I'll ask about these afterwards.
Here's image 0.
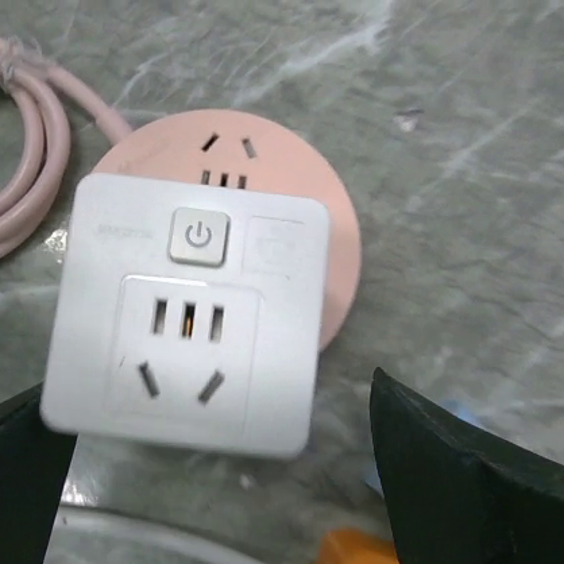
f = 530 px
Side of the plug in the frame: left.
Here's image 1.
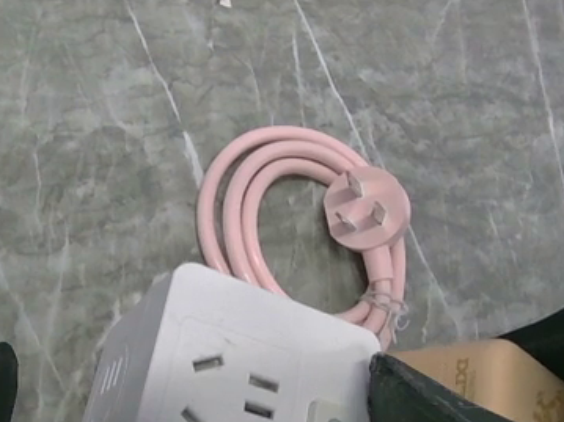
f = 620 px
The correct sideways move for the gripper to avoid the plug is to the left.
